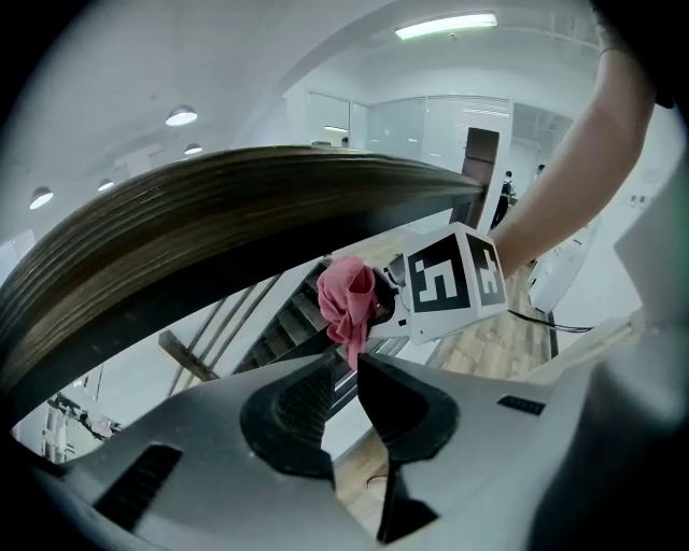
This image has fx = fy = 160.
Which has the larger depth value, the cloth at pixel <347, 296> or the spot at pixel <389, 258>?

the spot at pixel <389, 258>

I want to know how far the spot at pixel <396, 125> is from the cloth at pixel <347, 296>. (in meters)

3.6 meters

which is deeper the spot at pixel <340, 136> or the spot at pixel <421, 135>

the spot at pixel <340, 136>

